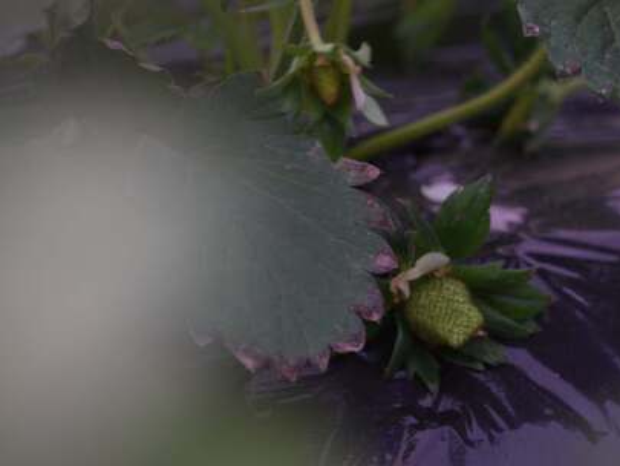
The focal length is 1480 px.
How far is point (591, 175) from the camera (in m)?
0.421
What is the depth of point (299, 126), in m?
0.314
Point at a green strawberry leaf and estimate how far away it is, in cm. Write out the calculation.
Location: (466, 219)
Opposite edges: (450, 256), (486, 177)
Apparent size = √((486 - 450)² + (256 - 177)²) = 87 px
Physical size ≈ 1.9 cm
Depth = focal length × physical size / apparent size = 1480 × 1.9 / 87 = 32.3 cm
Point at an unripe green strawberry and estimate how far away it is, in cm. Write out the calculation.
Location: (443, 311)
Opposite edges: (412, 292), (475, 333)
Apparent size = √((475 - 412)² + (333 - 292)²) = 75 px
Physical size ≈ 1.6 cm
Depth = focal length × physical size / apparent size = 1480 × 1.6 / 75 = 31.6 cm
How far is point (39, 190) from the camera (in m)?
0.304
